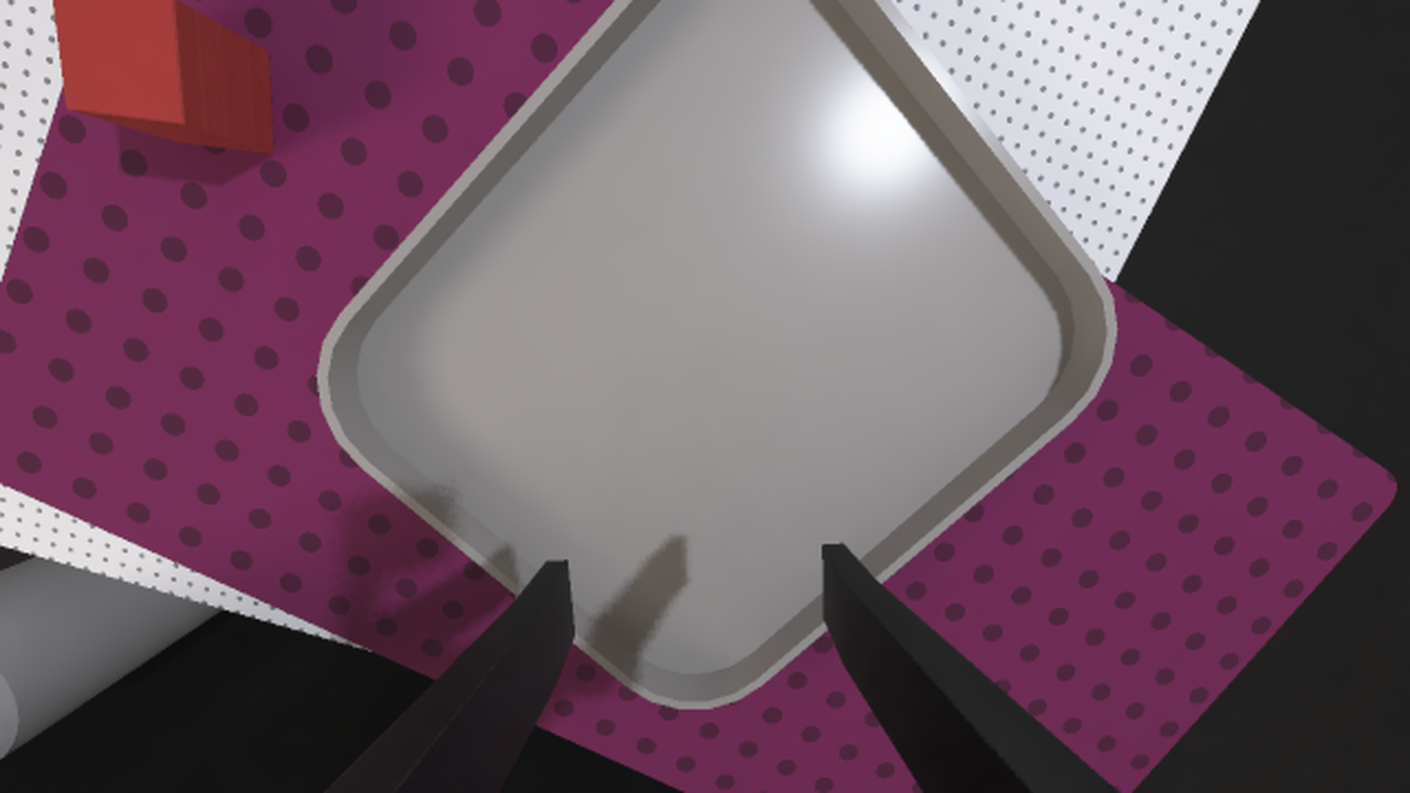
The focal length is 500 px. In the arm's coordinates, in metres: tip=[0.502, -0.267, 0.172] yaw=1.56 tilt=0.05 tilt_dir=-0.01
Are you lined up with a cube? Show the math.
Cube: pixel (164, 73)
Spot straight below the gripper: (694, 467)
Offset right in the picture: about -0.177 m
Offset up in the picture: about 0.170 m
Picture right, in the arm's axes = (cos(yaw), sin(yaw)) = (cos(1.56), sin(1.56)) = (0.011, 1.000)
Picture up, in the arm's axes = (-sin(yaw), cos(yaw)) = (-1.000, 0.011)
Move = offset right * picture right + offset up * picture up = -0.177 * (0.011, 1.000) + 0.170 * (-1.000, 0.011) = (-0.172, -0.175) m
Goal = tip + move = (0.502, -0.267) + (-0.172, -0.175) = (0.330, -0.442) m
Distance to move = sqrt((-0.172)^2 + (-0.175)^2) = 0.245 m
Lined up (within 0.02 m)? 0.245 >= 0.02, so no
